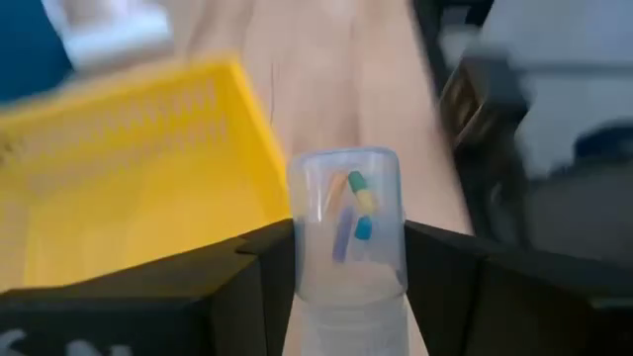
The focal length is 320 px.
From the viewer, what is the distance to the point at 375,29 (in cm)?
31.8

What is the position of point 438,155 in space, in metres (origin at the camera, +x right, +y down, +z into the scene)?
(0.083, -0.018, 0.222)

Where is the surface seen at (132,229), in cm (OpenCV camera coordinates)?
(-11.0, 2.9, 18.7)

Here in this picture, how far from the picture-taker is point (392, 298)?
3.59 inches

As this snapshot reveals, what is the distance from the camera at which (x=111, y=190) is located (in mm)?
198

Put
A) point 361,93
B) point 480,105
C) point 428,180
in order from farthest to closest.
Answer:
1. point 361,93
2. point 428,180
3. point 480,105

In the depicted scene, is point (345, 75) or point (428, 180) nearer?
point (428, 180)

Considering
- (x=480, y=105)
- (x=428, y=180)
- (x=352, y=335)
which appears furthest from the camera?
(x=428, y=180)

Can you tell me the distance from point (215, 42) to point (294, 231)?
0.28 metres

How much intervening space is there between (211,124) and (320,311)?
0.15 m

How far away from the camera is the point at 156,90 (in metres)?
0.17

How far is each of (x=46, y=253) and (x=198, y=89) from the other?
0.414 feet

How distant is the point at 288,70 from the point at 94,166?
166 millimetres

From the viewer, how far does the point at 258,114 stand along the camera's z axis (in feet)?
0.54

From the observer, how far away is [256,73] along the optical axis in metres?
0.28

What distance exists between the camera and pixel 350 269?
90 millimetres

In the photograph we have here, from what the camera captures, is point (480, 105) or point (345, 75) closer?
point (480, 105)

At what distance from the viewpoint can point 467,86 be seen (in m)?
0.19

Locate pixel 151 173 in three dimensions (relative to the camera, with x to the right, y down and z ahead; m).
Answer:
(-0.107, -0.005, 0.203)

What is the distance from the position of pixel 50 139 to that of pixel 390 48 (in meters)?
0.27

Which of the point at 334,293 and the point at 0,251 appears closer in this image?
the point at 334,293

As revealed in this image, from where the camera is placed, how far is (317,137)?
0.762 feet

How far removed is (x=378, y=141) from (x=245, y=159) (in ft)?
0.31
